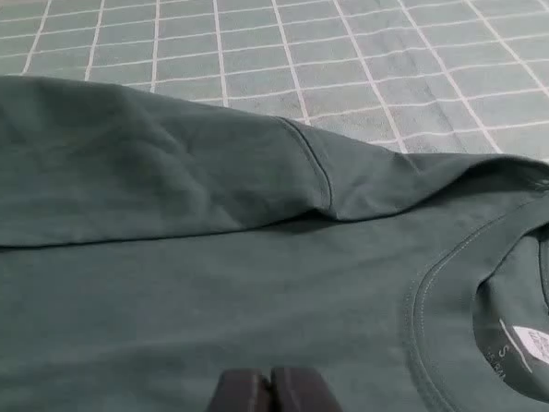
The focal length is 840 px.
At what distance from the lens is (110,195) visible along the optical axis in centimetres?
45.7

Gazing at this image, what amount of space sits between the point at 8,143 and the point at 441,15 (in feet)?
1.086

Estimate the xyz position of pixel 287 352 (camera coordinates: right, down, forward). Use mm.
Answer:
(5, 59, 340)

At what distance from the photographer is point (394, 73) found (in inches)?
21.90

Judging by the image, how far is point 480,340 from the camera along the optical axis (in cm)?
33.4

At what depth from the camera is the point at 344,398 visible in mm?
317

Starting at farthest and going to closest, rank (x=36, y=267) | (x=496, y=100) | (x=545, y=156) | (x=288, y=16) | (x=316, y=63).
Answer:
(x=288, y=16), (x=316, y=63), (x=496, y=100), (x=545, y=156), (x=36, y=267)

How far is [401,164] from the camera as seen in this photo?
450 mm

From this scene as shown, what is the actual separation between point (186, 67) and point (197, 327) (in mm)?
281

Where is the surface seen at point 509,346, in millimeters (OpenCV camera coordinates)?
(90, 54, 323)

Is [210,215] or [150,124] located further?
[150,124]

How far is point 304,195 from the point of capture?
1.398ft

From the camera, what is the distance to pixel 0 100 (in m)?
0.544

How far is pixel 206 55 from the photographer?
0.607 m

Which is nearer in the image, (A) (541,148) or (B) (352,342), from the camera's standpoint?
(B) (352,342)

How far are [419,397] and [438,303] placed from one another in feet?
0.181

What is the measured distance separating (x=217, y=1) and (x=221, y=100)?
0.189m

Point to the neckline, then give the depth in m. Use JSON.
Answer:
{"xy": [465, 381], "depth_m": 0.316}
